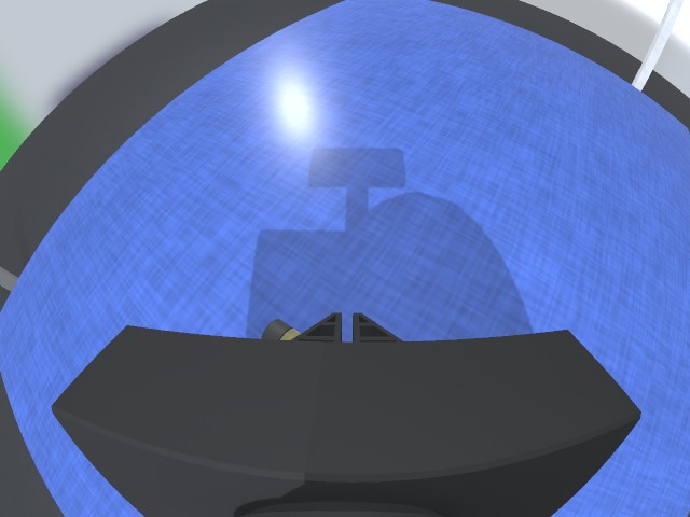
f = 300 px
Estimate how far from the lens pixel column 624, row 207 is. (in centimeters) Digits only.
20.4

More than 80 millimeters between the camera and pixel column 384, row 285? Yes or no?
Yes

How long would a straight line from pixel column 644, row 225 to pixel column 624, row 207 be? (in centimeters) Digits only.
2.9

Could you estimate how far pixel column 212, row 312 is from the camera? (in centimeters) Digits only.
19.2

